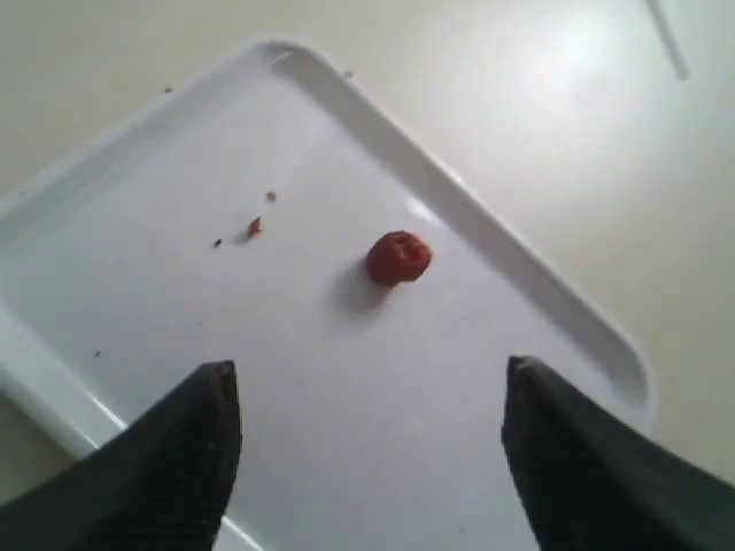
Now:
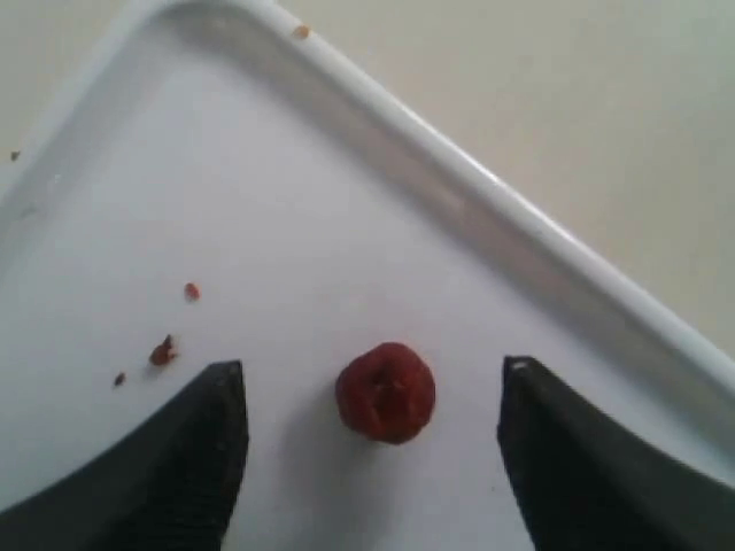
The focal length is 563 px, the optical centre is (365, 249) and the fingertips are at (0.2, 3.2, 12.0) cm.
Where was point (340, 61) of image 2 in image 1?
[369, 95]
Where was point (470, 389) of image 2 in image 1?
[444, 285]
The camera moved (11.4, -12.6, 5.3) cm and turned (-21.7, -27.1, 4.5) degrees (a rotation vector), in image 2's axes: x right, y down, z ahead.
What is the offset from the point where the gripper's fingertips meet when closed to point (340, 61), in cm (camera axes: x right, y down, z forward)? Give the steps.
In image 1: (369, 95)
Lens distortion: small
With the camera's turn undone = (369, 95) rotated by (21.7, 27.1, -4.5) degrees = (669, -237)
Disparity in x = 669 - 340 = 329 px
Pixels from centre = 669 - 365 = 304 px
Depth = (focal length * move right - pixels from centre * move ahead) / disparity = (563 * 11.4 - 304 * 5.3) / 329 = (6418.2 - 1611.2) / 329 = 4807 / 329 = 14.6 cm
Right of the camera = (x - centre x) * depth / focal length = (340 - 365) * 14.6 / 563 = -0.6 cm
Down from the camera = (y - centre y) * depth / focal length = (61 - 249) * 14.6 / 563 = -4.9 cm
Offset = (right, down, depth) - fingertips = (-0.6, -4.9, 14.6) - (0.2, 3.2, 12.0) = (-0.8, -8.1, 2.6) cm
Would the fingertips close on that exact spot? no
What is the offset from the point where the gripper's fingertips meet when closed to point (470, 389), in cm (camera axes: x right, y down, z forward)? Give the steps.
In image 1: (444, 285)
Lens distortion: small
With the camera's turn undone = (444, 285) rotated by (21.7, 27.1, -4.5) degrees = (773, 23)
Disparity in y = 23 - 389 = -366 px
Pixels from centre = 23 - 249 = -226 px
Depth = (focal length * move down - pixels from centre * move ahead) / disparity = (563 * (-12.6) - (-226) * 5.3) / (-366) = (-7093.8 - (-1197.8)) / (-366) = -5896 / (-366) = 16.1 cm
Right of the camera = (x - centre x) * depth / focal length = (470 - 365) * 16.1 / 563 = 3.0 cm
Down from the camera = (y - centre y) * depth / focal length = (389 - 249) * 16.1 / 563 = 4.0 cm
Offset = (right, down, depth) - fingertips = (3.0, 4.0, 16.1) - (0.2, 3.2, 12.0) = (2.8, 0.8, 4.1) cm
Would the fingertips close on that exact spot? no
